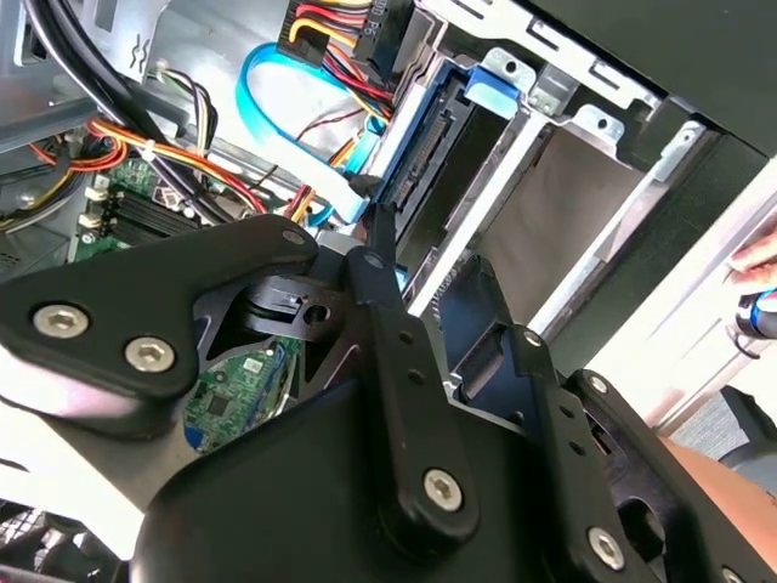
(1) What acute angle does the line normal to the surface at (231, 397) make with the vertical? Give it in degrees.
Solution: 2 degrees.
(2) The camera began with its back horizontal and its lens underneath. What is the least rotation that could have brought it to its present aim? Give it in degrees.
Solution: 29 degrees.
